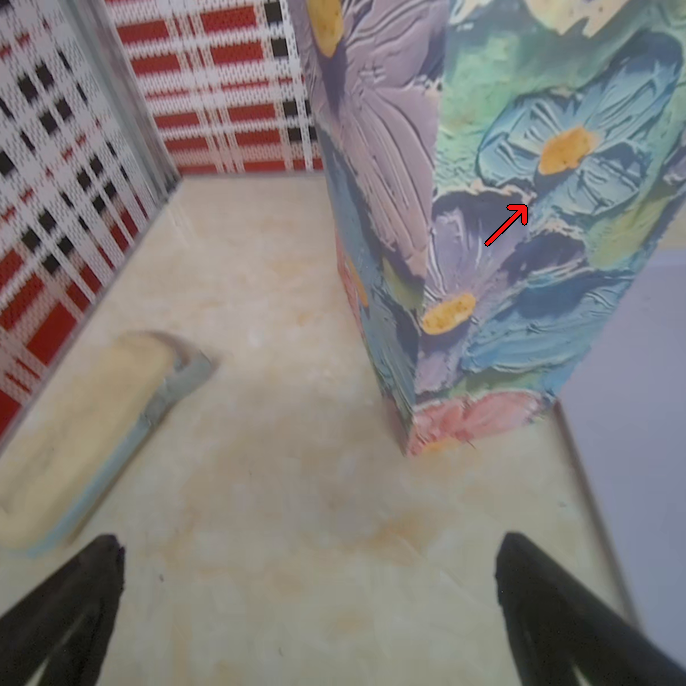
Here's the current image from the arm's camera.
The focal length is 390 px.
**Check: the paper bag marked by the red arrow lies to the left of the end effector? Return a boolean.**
false

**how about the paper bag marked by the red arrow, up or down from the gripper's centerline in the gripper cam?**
up

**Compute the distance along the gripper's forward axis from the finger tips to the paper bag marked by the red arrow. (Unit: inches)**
3

